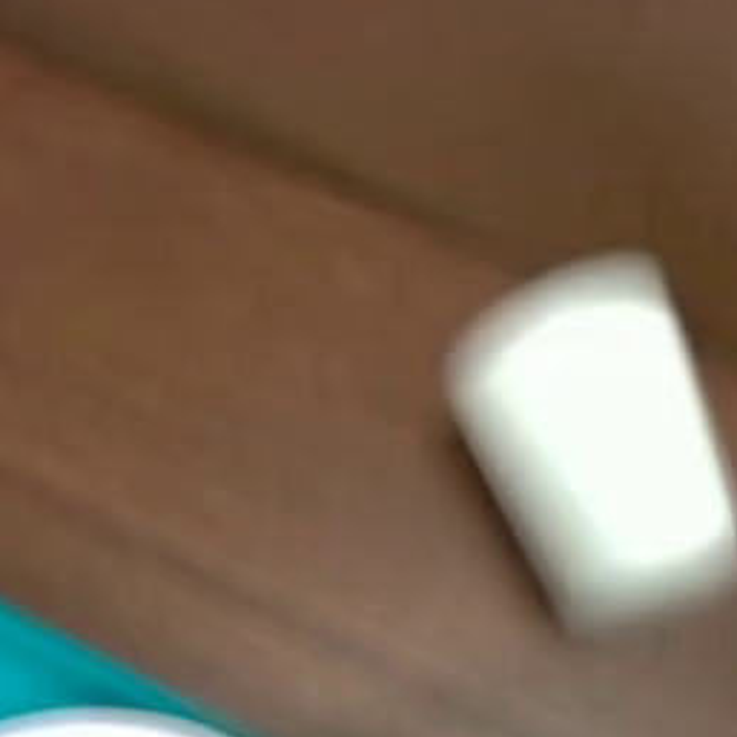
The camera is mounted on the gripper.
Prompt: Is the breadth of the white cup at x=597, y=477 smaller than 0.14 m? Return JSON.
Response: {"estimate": true}

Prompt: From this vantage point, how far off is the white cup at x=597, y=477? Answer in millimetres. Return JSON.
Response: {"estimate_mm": 277}

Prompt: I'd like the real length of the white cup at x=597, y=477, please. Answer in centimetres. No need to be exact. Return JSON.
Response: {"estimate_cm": 14}

